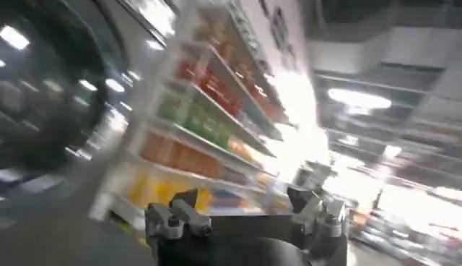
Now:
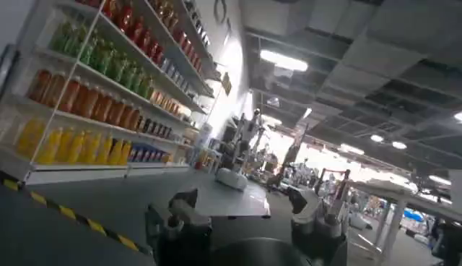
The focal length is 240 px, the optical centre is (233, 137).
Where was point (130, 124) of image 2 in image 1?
[210, 173]
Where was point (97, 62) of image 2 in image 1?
[189, 122]
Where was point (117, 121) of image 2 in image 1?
[201, 170]
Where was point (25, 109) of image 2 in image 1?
[135, 164]
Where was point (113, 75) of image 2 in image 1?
[199, 131]
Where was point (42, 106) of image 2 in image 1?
[149, 162]
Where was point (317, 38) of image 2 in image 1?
[396, 72]
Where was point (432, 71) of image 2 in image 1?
out of view
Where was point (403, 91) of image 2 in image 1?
out of view
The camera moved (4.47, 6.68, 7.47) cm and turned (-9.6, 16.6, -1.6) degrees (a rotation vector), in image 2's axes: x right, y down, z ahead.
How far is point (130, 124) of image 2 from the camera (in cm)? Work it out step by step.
Same point in image 1: (210, 173)
Lens distortion: small
With the camera's turn undone = (210, 173) rotated by (9.6, -16.6, 1.6) degrees = (136, 132)
Shift in y = 132 − 124 = 8 px, too small to triangulate
Depth ≈ 208.0 cm
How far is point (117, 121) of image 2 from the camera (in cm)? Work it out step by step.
Same point in image 1: (201, 170)
Lens distortion: small
With the camera's turn undone = (201, 170) rotated by (9.6, -16.6, 1.6) degrees = (125, 128)
Shift in x = 125 − 117 = 8 px, too small to triangulate
Depth ≈ 191.4 cm
